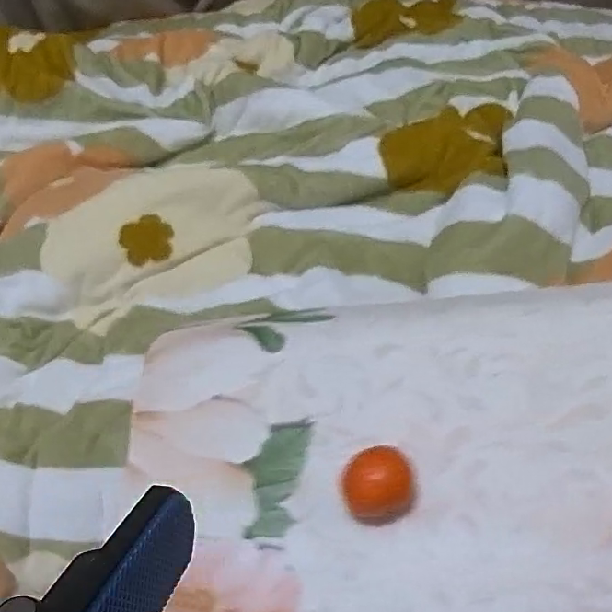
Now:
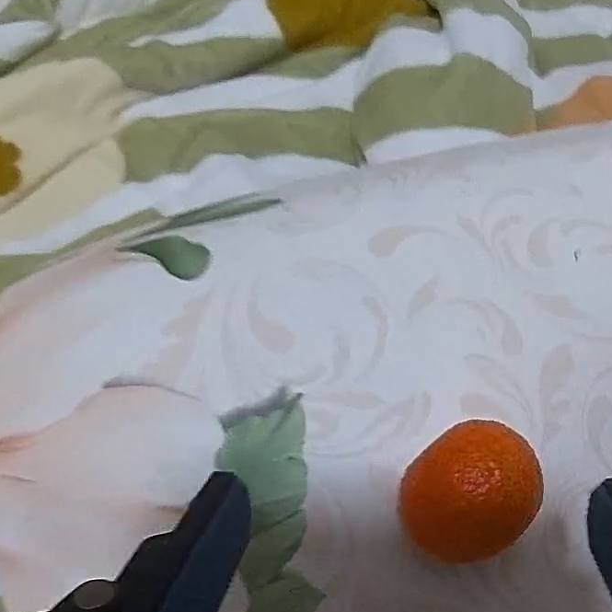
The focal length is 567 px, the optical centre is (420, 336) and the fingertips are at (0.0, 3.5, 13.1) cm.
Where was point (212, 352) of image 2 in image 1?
[273, 391]
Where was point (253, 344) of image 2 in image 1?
[296, 392]
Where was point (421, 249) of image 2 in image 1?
[401, 359]
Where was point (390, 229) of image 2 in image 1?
[387, 344]
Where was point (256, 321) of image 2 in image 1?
[300, 381]
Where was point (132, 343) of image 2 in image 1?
[231, 379]
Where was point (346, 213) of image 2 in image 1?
[366, 331]
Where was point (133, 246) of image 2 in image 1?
[245, 327]
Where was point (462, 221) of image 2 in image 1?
[430, 346]
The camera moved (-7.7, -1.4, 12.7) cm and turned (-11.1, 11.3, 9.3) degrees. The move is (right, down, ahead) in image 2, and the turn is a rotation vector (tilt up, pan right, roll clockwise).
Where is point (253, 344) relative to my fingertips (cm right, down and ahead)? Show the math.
Match in image 1: (296, 392)
Lens distortion: small
Without the rotation = (296, 392) rotated by (11.1, -11.3, -9.3) degrees = (175, 312)
Disparity in x = 175 − 253 = -78 px
Pixels from centre = 175 − 420 = -245 px
Depth = (focal length × move right − pixels from centre × move ahead) ÷ disparity = (567 × (-7.7) − (-245) × 12.7) ÷ (-78) = (-4365.9 − (-3111.5)) ÷ (-78) = -1254.4 ÷ (-78) = 16.1 cm
Right of the camera = (x − centre x) × depth ÷ focal length = (253 − 420) × 16.1 ÷ 567 = -4.7 cm
Down from the camera = (y − centre y) × depth ÷ focal length = (344 − 336) × 16.1 ÷ 567 = 0.2 cm
Offset = (right, down, depth) − fingertips = (-4.7, 0.2, 16.1) − (0.0, 3.5, 13.1) = (-4.7, -3.3, 3.0) cm
Is that point where the fingertips would close? no
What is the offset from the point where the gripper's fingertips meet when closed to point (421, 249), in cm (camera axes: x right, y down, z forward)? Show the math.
Match in image 1: (401, 359)
Lens distortion: small
Without the rotation = (401, 359) rotated by (11.1, -11.3, -9.3) degrees = (281, 260)
Disparity in x = 281 − 421 = -140 px
Pixels from centre = 281 − 420 = -139 px
Depth = (focal length × move right − pixels from centre × move ahead) ÷ disparity = (567 × (-7.7) − (-139) × 12.7) ÷ (-140) = (-4365.9 − (-1765.3)) ÷ (-140) = -2600.6 ÷ (-140) = 18.6 cm
Right of the camera = (x − centre x) × depth ÷ focal length = (421 − 420) × 18.6 ÷ 567 = 0.0 cm
Down from the camera = (y − centre y) × depth ÷ focal length = (249 − 336) × 18.6 ÷ 567 = -2.9 cm
Offset = (right, down, depth) − fingertips = (0.0, -2.9, 18.6) − (0.0, 3.5, 13.1) = (0.0, -6.4, 5.5) cm
Is that point where the fingertips would close? no
